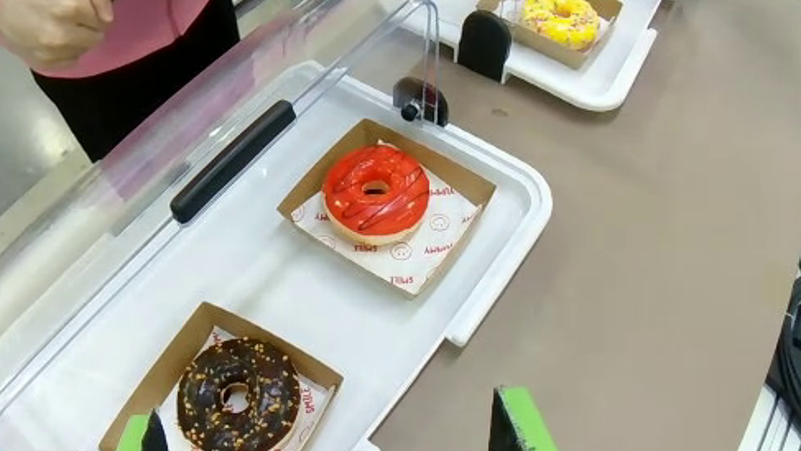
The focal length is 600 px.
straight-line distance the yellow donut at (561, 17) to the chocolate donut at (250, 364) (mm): 508
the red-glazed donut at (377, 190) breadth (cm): 9
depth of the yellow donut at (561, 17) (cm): 61
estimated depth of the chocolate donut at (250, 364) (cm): 42
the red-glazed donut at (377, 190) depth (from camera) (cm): 51
